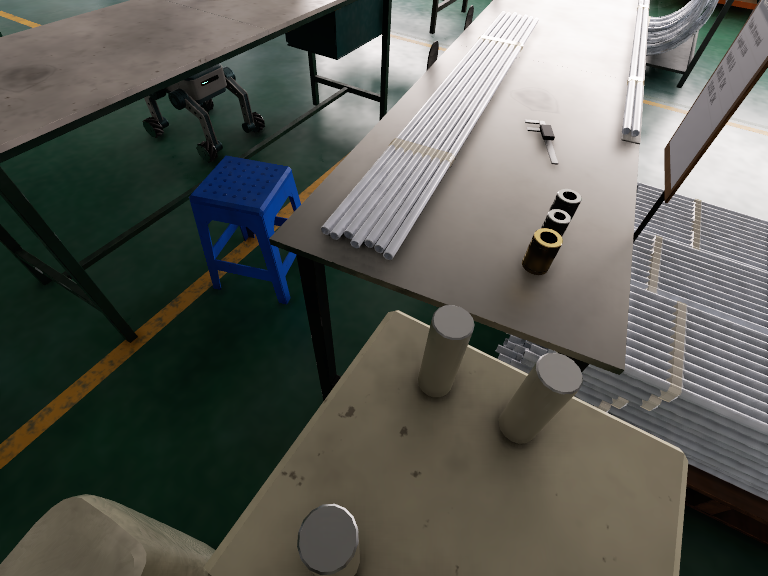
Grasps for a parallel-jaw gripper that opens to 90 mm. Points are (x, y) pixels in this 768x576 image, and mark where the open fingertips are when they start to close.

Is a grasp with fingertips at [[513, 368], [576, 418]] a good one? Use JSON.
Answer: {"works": true}

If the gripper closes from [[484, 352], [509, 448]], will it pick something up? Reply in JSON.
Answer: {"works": false, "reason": "misses"}

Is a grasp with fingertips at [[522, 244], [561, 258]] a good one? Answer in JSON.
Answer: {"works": true}

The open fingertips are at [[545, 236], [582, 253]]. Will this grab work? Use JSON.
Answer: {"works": false, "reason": "slips"}

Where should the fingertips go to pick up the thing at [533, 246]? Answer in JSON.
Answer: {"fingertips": [[523, 243], [561, 258]]}

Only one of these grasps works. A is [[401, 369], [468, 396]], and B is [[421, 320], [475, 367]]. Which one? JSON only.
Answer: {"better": "B", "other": "misses"}

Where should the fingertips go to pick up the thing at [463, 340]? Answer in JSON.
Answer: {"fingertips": [[414, 333], [479, 354]]}

